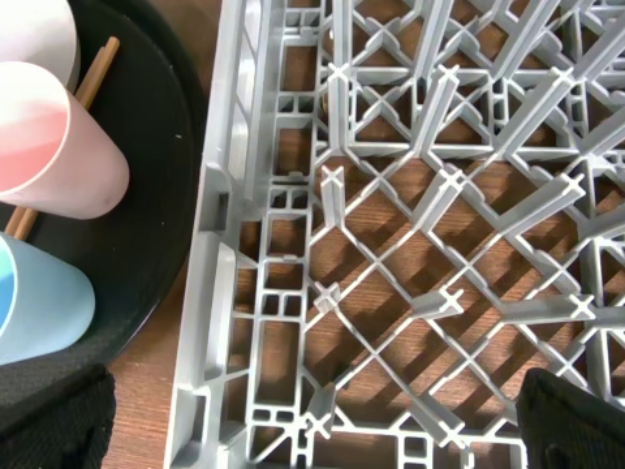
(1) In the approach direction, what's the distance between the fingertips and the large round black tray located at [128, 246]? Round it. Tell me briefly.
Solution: Approximately 19cm.
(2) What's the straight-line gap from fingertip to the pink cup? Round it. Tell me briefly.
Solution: Something like 27cm.
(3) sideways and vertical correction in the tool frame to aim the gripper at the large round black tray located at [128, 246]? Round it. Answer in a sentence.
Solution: You'd move 13cm to the left and 6cm down.
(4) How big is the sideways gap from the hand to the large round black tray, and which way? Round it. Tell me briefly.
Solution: Probably 13cm to the left.
